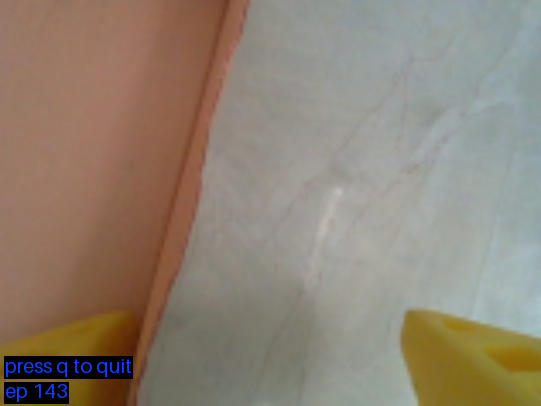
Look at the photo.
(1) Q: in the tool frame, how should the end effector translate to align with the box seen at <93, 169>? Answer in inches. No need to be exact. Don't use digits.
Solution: left: two inches and up: two inches
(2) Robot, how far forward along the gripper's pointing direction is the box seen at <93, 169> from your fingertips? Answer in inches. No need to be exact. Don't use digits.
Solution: one inch
